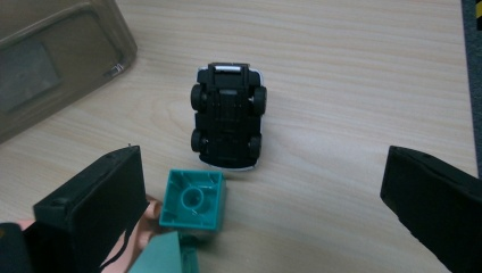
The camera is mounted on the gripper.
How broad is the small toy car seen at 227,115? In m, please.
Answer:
0.040 meters.
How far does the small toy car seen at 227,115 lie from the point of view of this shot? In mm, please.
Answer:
146 millimeters.
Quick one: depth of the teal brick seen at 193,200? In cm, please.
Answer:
14.6 centimeters.
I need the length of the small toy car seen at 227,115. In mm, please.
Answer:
64 millimeters.
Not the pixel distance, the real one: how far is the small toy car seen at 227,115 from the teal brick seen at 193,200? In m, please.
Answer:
0.054 meters.
